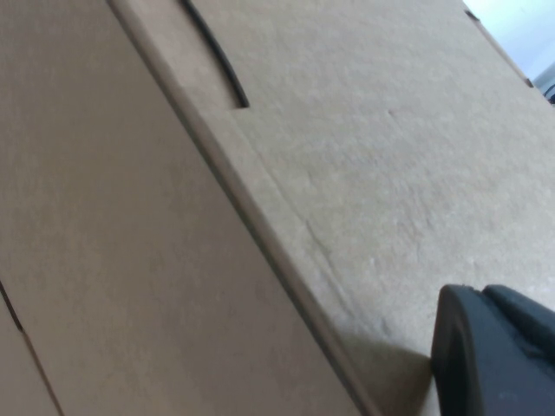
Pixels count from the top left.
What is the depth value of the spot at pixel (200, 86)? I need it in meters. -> From where the picture was taken, the spot at pixel (200, 86) is about 0.13 meters away.
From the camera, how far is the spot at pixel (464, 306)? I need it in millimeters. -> Along the camera's viewing axis, the spot at pixel (464, 306) is 103 millimeters out.
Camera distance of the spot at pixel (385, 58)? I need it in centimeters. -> The spot at pixel (385, 58) lies at roughly 21 centimeters from the camera.
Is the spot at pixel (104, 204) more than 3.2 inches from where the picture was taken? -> Yep.
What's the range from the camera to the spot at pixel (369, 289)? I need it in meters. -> The spot at pixel (369, 289) is at a depth of 0.12 meters.
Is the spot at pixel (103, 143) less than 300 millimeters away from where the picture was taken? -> Yep.
